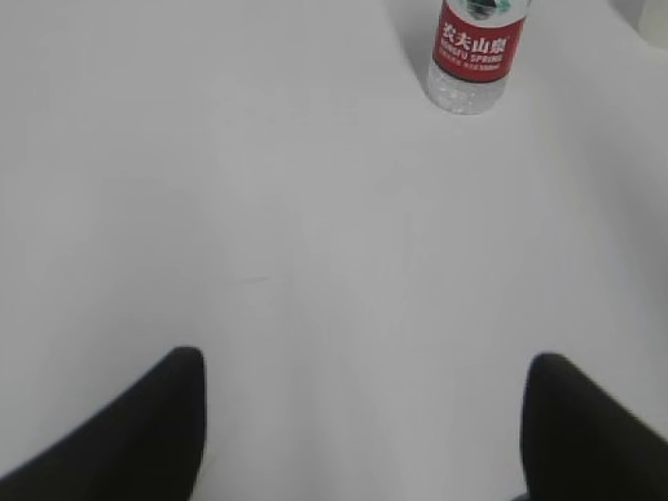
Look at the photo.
Q1. Give a pixel on the bottle, and its distance along the optical axis in inches. Not visible? Then just say "not visible".
A1. [482, 20], 15.7 inches

